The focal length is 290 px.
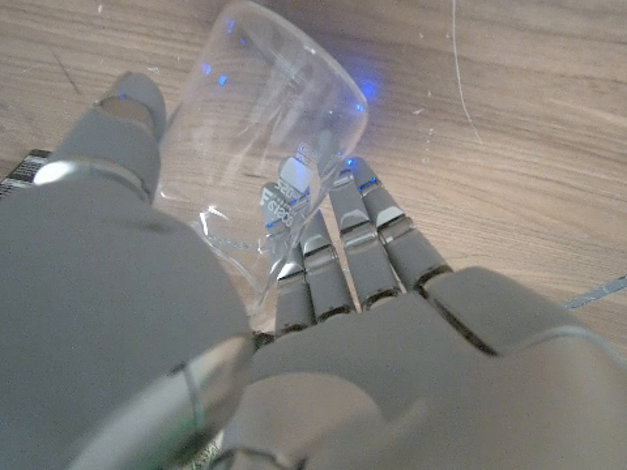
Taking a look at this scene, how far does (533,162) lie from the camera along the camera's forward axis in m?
0.187

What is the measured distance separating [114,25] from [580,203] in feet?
1.072

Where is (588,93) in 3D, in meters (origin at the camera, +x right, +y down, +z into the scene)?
(0.145, -0.068, 0.148)

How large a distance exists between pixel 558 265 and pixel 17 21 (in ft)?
1.466

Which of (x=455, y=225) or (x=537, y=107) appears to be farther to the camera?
(x=455, y=225)

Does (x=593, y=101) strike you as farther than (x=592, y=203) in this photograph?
No

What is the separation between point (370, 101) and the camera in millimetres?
182

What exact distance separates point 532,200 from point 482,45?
121 mm

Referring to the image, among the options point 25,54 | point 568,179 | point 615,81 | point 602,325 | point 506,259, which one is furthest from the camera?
point 602,325

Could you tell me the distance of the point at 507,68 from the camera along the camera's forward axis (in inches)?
5.86

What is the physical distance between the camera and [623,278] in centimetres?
25.4

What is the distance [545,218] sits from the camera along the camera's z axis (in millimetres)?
221

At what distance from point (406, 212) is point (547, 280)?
0.554 ft

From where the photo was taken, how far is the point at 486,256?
10.83 inches

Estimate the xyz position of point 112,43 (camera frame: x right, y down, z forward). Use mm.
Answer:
(-126, -111, 194)

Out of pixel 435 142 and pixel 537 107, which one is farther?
pixel 435 142

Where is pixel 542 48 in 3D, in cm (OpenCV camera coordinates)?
(11.2, -8.3, 13.9)

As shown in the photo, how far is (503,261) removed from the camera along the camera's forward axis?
0.275m

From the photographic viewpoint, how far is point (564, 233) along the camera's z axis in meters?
0.228

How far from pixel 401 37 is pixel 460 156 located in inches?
3.31

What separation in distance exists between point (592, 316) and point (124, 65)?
0.497 m

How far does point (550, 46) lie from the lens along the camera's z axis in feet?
0.451

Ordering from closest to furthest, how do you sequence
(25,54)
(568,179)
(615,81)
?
1. (615,81)
2. (568,179)
3. (25,54)
